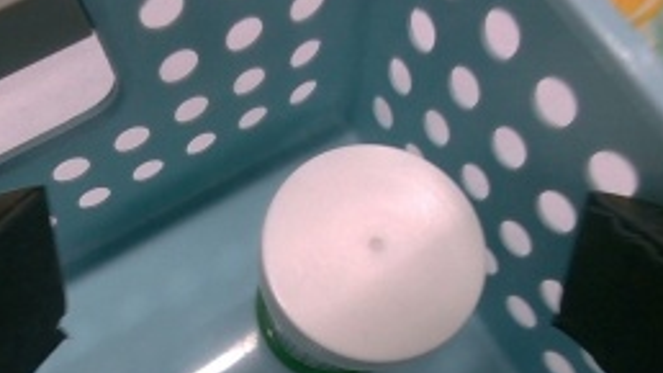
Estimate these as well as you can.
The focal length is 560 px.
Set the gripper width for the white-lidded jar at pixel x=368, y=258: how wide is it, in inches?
1.5 in
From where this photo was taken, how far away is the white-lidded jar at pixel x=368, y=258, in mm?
98 mm
